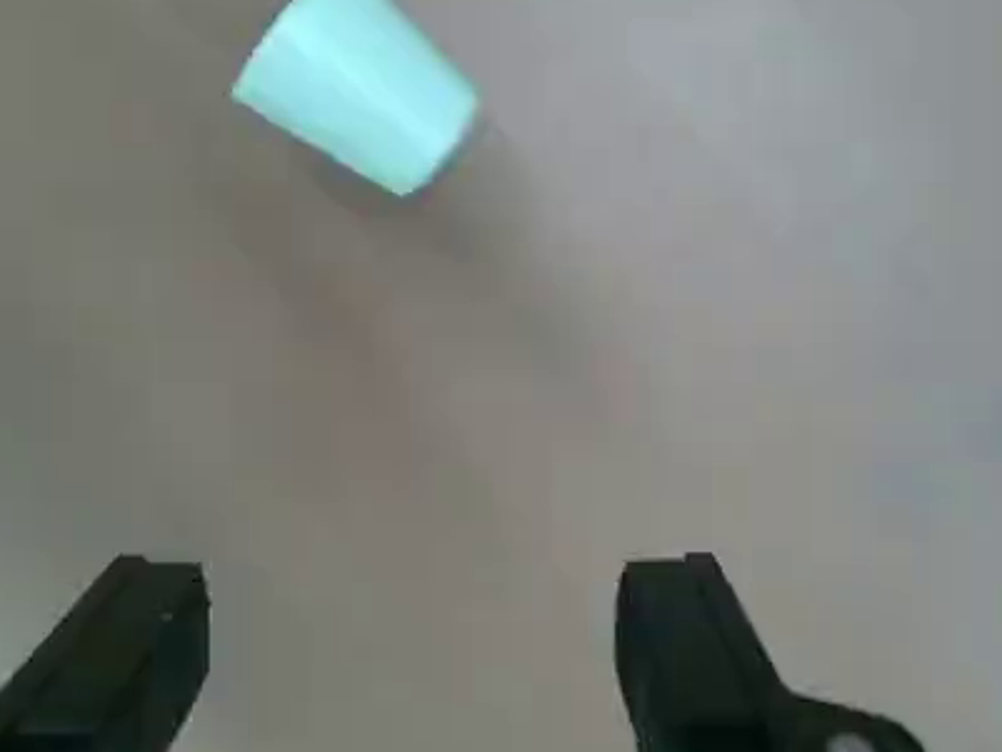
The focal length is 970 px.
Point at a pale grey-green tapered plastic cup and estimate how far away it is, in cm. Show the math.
Position in the image: (348, 76)
Endpoints: (277, 16), (451, 155)
Size in pixels = sqrt((451 - 277)^2 + (155 - 16)^2) = 223 px
Real size: about 8.5 cm
Distance from the camera = focal length * real size / size in pixels = 970 * 8.5 / 223 = 37.0 cm
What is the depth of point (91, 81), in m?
0.447
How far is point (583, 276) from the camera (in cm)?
45.1
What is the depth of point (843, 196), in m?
0.436
